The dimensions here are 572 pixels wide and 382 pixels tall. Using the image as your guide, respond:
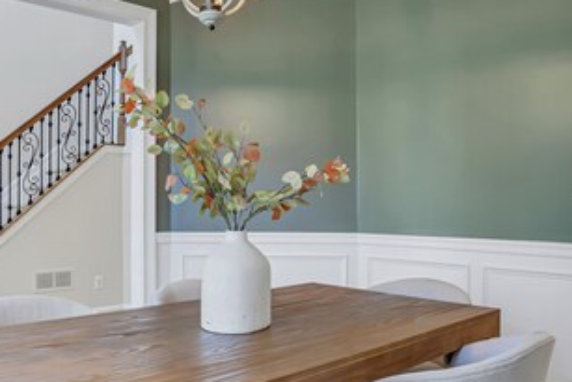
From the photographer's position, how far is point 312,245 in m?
3.91

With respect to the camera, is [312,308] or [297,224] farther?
[297,224]

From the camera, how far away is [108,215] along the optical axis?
527 centimetres

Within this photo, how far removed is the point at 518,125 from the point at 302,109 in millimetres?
1362

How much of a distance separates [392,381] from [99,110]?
480cm

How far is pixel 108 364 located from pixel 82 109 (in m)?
4.85

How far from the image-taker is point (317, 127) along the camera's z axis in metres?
3.93

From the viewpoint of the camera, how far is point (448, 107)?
356 cm

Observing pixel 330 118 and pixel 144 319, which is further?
pixel 330 118

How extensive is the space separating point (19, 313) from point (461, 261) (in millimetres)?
2507

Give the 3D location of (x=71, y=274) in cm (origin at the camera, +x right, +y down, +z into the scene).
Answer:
(-201, 78, 499)

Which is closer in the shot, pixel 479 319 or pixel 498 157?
pixel 479 319

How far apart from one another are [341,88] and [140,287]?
196 cm

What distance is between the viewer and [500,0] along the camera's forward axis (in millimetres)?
3365

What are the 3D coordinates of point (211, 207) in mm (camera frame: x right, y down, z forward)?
(-250, 56, 1807)

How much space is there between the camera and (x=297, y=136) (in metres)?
3.92

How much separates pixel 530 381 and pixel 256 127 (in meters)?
2.73

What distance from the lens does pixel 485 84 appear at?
134 inches

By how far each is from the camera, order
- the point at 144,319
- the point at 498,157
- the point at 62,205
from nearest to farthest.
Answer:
the point at 144,319, the point at 498,157, the point at 62,205

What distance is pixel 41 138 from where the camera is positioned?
18.5 feet

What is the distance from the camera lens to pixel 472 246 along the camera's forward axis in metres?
3.42

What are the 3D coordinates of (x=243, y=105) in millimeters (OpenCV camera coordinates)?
(-313, -590, 3874)

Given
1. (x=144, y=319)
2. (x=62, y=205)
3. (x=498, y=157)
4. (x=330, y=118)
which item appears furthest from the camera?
(x=62, y=205)
